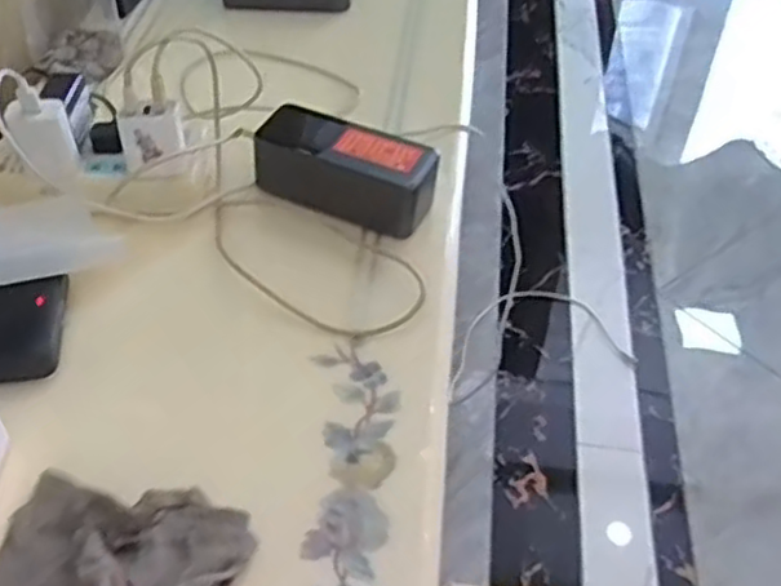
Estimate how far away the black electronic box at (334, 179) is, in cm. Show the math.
Opposite edges: (253, 140), (433, 197)
Actual size ≈ 14.1 cm
Size in the image = √((433 - 253)² + (197 - 140)²) = 189 px
Focal length ≈ 850 px
Distance from the camera = focal length × actual size / size in the image = 850 × 14.1 / 189 = 63.4 cm
